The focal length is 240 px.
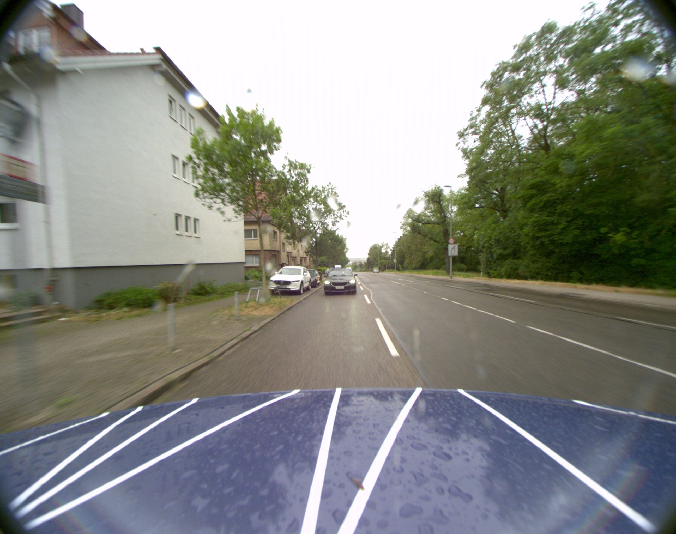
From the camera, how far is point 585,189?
1450cm

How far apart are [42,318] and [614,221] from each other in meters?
26.1

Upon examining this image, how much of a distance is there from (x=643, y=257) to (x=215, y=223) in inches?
970

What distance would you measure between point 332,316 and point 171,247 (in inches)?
328

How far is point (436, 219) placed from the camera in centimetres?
3759

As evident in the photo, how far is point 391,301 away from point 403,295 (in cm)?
198

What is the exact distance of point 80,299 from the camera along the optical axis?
282 inches

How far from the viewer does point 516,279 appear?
69.1 feet

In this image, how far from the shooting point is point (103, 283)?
7.88 m

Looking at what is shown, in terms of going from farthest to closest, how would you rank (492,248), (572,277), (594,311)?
(492,248) > (572,277) > (594,311)

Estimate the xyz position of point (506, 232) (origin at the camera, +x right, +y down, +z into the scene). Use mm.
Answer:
(15890, -3476, 22538)

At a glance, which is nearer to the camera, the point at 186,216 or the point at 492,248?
the point at 186,216

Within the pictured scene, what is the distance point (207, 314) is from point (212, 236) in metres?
7.42

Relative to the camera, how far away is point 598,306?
31.1 ft

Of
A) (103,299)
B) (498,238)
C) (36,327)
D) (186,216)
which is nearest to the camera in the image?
(36,327)

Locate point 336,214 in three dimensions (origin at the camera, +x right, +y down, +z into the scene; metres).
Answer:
(-0.29, -5.28, 22.77)

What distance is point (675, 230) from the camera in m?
13.2

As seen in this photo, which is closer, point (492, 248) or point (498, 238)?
point (498, 238)

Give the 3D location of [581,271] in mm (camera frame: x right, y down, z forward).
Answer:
(17445, 165, 17121)

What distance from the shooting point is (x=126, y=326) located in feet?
22.2

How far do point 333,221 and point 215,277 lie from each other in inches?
483

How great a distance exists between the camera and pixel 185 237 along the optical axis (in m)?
11.8
